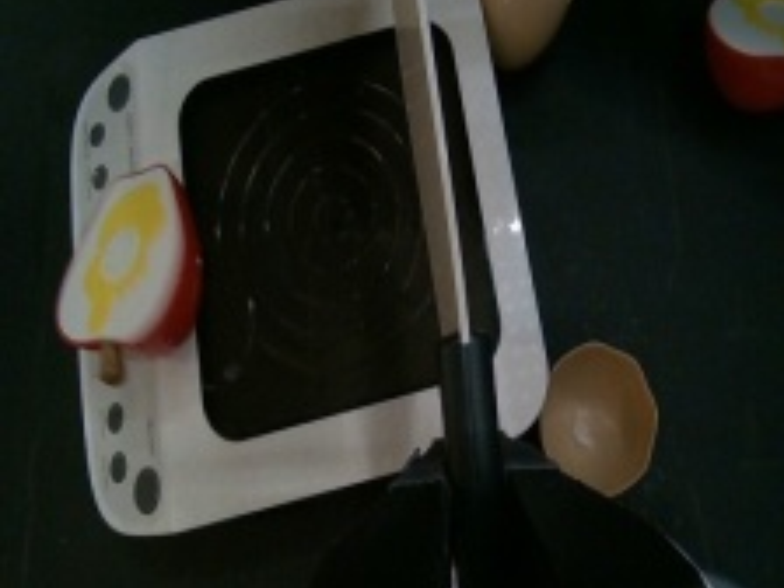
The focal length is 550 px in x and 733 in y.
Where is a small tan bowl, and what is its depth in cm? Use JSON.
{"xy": [600, 414], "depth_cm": 20.3}
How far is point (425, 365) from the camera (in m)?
0.201
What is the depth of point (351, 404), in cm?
19.9
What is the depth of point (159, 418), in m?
0.199
